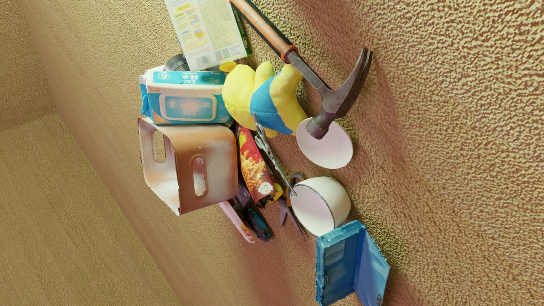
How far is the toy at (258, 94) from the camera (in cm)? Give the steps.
Edge pixels: (222, 99), (297, 99)
Physical size across the line of sight ≈ 14.0 cm
Size in the image = 297 − 222 = 75 px
Focal length ≈ 390 px
Distance = focal length × physical size ÷ size in the image = 390 × 14.0 ÷ 75 = 72.8 cm
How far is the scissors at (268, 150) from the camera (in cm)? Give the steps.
Edge pixels: (253, 113), (294, 195)
Physical size across the line of sight ≈ 16.5 cm
Size in the image = √((294 − 253)² + (195 − 113)²) = 92 px
Distance = focal length × physical size ÷ size in the image = 390 × 16.5 ÷ 92 = 69.9 cm
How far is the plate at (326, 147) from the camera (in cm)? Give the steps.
Edge pixels: (297, 143), (352, 143)
Physical size across the line of sight ≈ 9.3 cm
Size in the image = 352 − 297 = 55 px
Distance = focal length × physical size ÷ size in the image = 390 × 9.3 ÷ 55 = 65.9 cm
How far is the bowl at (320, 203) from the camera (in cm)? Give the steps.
Edge pixels: (307, 179), (332, 230)
Physical size across the line of sight ≈ 10.6 cm
Size in the image = √((332 − 307)² + (230 − 179)²) = 57 px
Distance = focal length × physical size ÷ size in the image = 390 × 10.6 ÷ 57 = 72.5 cm
